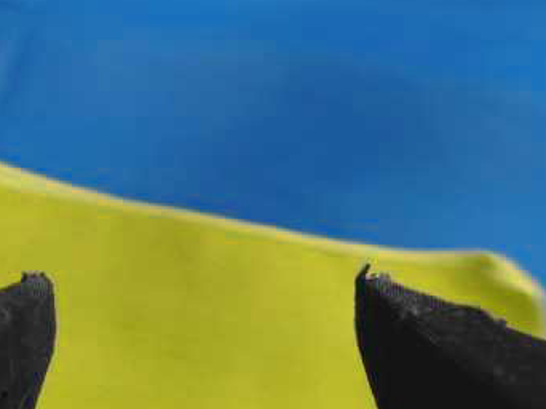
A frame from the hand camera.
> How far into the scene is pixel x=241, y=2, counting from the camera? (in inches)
22.0 in
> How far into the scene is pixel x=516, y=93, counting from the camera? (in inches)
20.8 in
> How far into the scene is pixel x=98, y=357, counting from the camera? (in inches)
15.1 in
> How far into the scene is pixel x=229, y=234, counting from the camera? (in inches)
17.1 in
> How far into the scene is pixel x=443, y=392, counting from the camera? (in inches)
4.5 in
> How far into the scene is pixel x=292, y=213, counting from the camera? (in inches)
17.9 in
